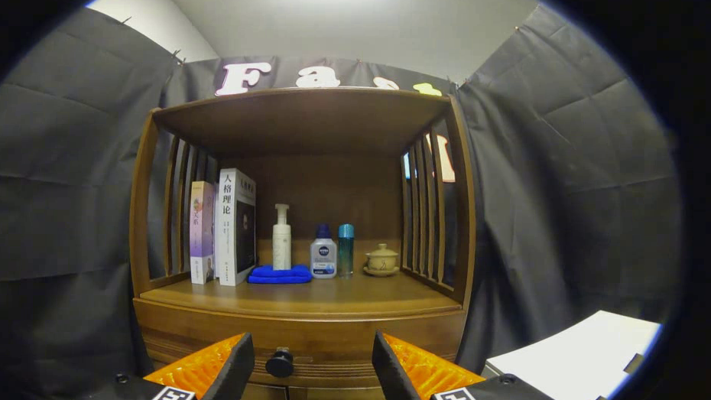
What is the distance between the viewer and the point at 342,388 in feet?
0.873

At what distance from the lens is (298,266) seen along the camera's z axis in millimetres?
590

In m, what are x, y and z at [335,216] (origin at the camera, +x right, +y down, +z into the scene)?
(-0.055, 0.050, 0.684)

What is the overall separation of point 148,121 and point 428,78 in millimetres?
1604

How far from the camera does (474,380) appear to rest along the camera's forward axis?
0.071 m

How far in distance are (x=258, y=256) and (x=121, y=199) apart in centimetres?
66.8

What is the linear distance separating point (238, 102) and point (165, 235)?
32.7 centimetres

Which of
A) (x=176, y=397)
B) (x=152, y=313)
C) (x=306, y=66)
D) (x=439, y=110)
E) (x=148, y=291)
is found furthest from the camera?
(x=306, y=66)

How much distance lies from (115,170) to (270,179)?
0.709 meters

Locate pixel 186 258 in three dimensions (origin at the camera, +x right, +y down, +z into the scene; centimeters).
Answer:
(-36.7, 13.4, 44.2)

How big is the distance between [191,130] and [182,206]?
194mm

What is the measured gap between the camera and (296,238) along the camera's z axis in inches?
25.87

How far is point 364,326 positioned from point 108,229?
0.945 meters

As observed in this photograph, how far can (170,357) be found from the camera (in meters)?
0.242

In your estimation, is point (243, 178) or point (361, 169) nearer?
point (243, 178)

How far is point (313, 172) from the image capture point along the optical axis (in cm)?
70.3

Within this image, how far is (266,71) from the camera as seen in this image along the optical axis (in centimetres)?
113.4

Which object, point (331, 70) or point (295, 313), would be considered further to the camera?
point (331, 70)

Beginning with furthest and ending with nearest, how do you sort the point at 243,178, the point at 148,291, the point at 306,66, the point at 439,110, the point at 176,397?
the point at 306,66
the point at 243,178
the point at 439,110
the point at 148,291
the point at 176,397

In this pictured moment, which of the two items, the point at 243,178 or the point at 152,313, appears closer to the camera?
the point at 152,313

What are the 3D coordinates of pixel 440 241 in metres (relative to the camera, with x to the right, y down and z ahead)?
(0.159, 0.082, 0.439)

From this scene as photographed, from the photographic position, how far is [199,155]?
54.4cm

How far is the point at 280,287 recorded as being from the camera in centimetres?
43.1
